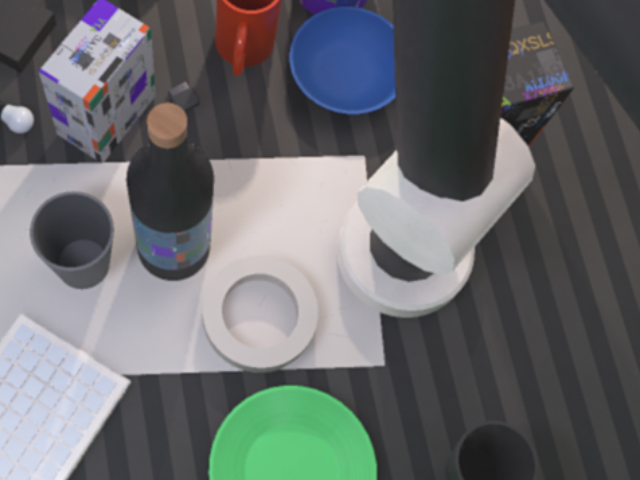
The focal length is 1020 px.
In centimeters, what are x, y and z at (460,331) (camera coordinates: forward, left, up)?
(105.3, -14.0, -9.2)

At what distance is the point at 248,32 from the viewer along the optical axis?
3.446ft

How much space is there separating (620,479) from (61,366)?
1.806 ft

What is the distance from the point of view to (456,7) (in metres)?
0.630

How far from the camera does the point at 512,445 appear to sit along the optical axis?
3.157 feet

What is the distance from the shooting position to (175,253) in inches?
37.24

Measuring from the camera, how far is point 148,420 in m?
0.986

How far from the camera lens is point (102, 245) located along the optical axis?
1.019 m

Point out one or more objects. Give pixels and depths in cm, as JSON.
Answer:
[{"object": "keyboard", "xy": [0, 451], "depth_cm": 94.5}, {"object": "bulb", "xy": [12, 116], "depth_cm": 104.1}, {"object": "box", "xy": [12, 28], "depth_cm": 107.3}]

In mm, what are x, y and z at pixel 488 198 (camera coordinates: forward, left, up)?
(851, -137, 34)

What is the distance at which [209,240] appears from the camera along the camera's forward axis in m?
0.988

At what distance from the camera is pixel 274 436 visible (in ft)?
3.255
